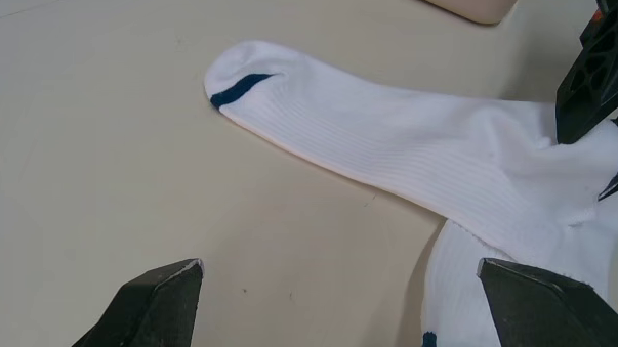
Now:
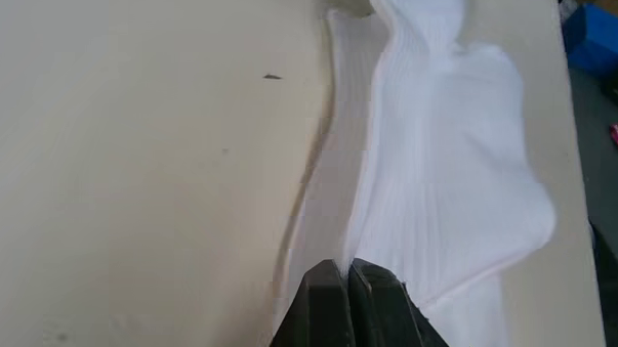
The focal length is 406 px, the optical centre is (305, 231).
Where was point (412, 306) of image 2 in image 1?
on the gripper
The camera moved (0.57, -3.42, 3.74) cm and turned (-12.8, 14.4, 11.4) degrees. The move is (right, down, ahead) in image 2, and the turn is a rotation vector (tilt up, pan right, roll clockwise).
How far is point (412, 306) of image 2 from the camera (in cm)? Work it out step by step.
Match in image 1: it moves with the camera, so can't triangulate
Depth ≈ 7.3 cm
